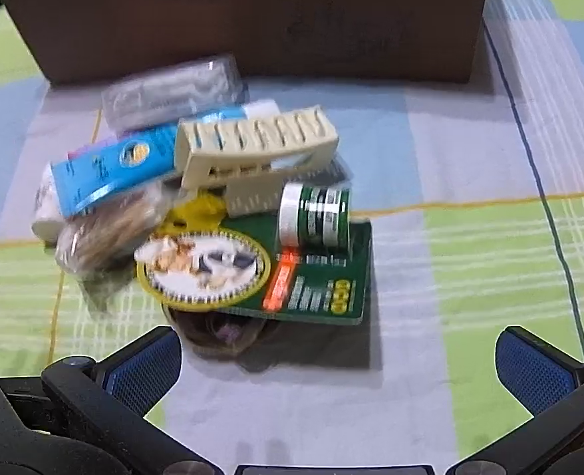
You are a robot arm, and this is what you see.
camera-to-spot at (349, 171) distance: 0.295 m
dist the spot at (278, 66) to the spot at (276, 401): 0.220 m
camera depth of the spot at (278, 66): 0.331 m
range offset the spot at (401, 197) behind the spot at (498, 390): 0.059 m
